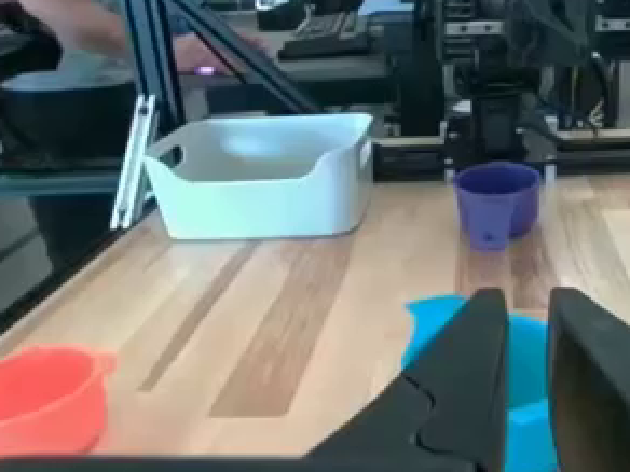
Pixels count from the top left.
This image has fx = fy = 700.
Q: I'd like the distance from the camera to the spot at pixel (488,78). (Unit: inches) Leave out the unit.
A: 28.2
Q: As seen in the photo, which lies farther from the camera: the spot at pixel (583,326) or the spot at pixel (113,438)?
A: spot at pixel (113,438)
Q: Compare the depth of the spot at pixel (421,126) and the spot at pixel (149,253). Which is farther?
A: spot at pixel (421,126)
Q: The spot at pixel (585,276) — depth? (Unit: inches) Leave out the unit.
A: 19.9
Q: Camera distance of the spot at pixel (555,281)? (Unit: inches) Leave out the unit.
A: 20.0
